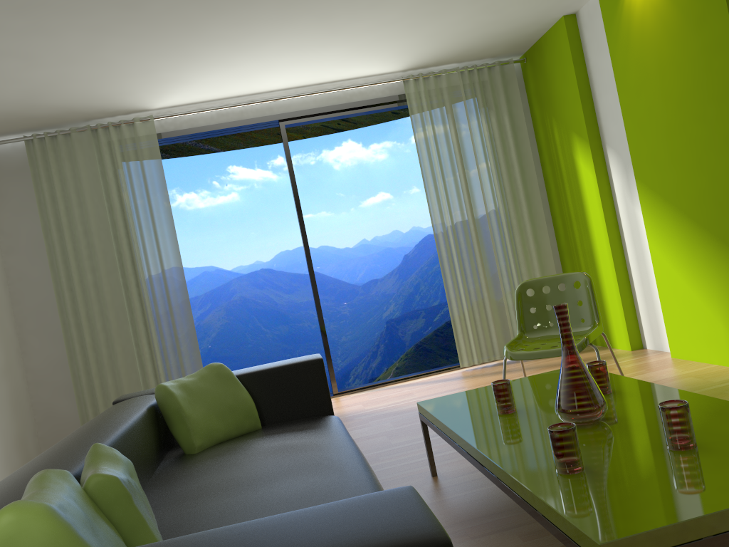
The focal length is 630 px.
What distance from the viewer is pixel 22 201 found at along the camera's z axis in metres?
5.13

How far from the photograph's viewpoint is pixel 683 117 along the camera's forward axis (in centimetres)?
377

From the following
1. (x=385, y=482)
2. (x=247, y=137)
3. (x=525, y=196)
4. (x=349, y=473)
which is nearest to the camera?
(x=349, y=473)

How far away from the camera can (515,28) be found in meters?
4.93

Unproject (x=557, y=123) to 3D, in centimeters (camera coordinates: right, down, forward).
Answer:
(161, -126, 529)

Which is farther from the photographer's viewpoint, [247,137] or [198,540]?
[247,137]

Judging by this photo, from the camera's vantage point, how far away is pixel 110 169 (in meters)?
5.10

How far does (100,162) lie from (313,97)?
1847 millimetres

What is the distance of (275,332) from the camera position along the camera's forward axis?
451 inches

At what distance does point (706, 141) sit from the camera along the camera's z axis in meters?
3.61

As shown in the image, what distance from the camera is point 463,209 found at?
5.52 m

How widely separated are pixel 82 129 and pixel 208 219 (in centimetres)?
623

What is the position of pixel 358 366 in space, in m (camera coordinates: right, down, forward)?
(-0.11, 1.72, 11.67)

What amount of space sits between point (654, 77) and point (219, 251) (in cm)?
861

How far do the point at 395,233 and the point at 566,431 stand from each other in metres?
10.1

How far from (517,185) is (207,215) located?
7050mm

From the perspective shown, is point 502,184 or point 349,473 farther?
point 502,184

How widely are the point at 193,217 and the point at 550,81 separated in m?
7.52

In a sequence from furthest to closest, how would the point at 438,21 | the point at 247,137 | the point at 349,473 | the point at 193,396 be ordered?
the point at 247,137
the point at 438,21
the point at 193,396
the point at 349,473

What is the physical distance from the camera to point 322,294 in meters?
11.6

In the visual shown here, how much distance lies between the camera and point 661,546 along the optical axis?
1.28m

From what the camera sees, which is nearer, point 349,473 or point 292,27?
point 349,473

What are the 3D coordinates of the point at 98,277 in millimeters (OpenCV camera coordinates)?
(-2136, 31, 5072)
